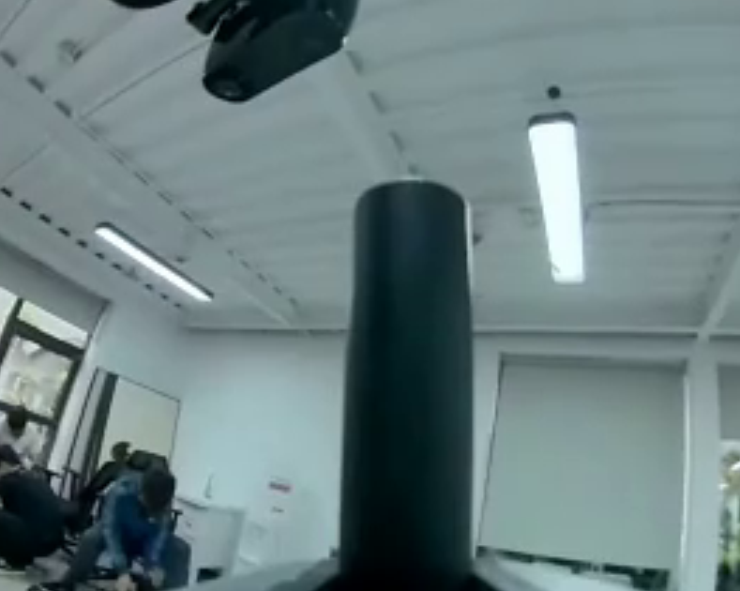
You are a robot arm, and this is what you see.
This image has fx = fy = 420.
In this photo, of point x=721, y=249 and point x=229, y=308, the more distant one is point x=229, y=308.
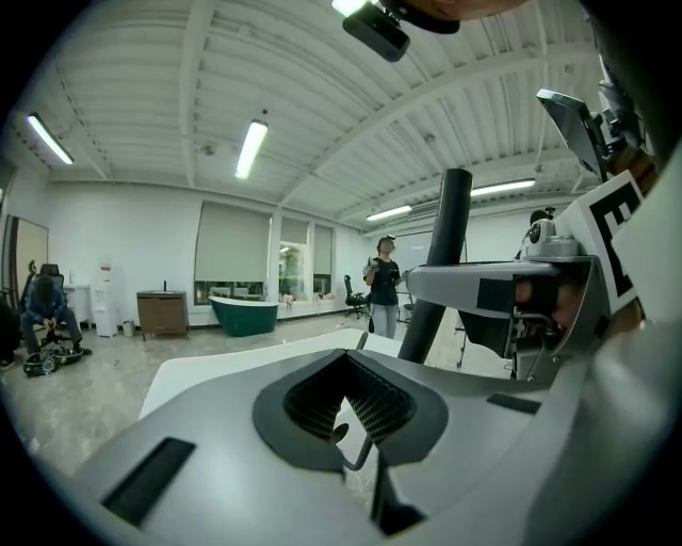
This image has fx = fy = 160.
In this photo, of point x=279, y=208 and point x=473, y=362, the more distant one is point x=279, y=208.
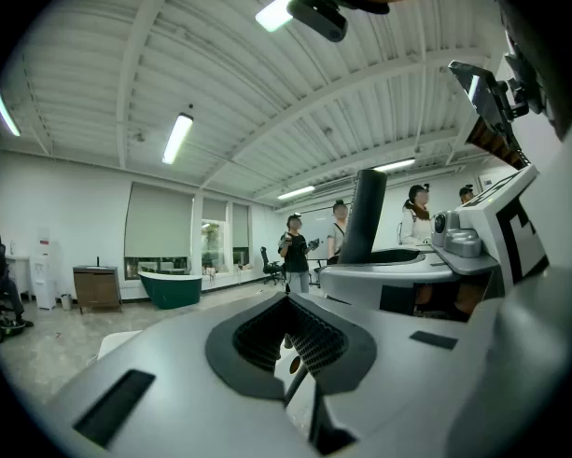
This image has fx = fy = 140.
In this photo, of point x=216, y=154 and point x=234, y=180, the more distant one is point x=234, y=180.
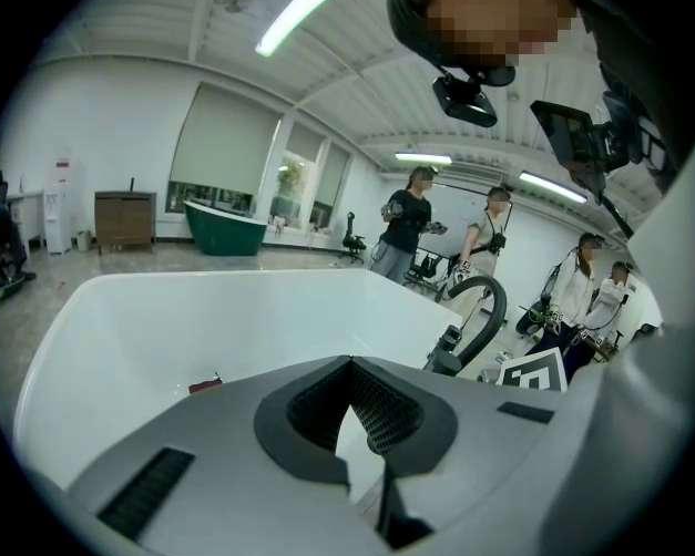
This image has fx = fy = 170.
In this photo, of point x=235, y=197 and point x=405, y=177, the more distant one is point x=405, y=177.
